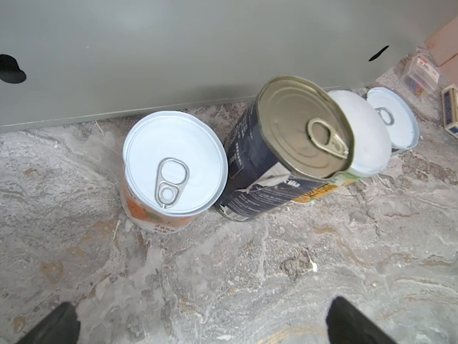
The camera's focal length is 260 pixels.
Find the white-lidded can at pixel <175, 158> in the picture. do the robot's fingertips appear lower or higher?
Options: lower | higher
lower
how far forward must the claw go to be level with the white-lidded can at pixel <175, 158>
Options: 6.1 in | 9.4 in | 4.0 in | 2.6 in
4.0 in
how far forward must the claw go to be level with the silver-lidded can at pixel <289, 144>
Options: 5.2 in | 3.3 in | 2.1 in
3.3 in
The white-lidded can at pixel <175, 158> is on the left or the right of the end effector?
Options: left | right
left
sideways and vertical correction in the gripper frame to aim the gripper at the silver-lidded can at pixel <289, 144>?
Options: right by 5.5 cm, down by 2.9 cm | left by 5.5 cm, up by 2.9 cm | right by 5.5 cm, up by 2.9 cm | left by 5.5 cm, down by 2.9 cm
right by 5.5 cm, up by 2.9 cm
